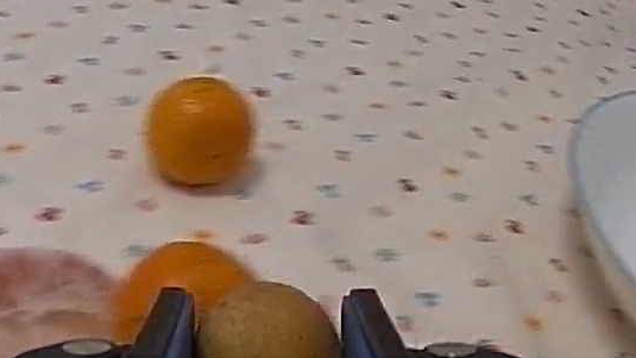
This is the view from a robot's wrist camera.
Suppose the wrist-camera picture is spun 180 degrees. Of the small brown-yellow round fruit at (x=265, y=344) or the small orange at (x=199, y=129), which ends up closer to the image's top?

The small brown-yellow round fruit.

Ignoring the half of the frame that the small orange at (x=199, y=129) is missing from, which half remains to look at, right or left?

Left.

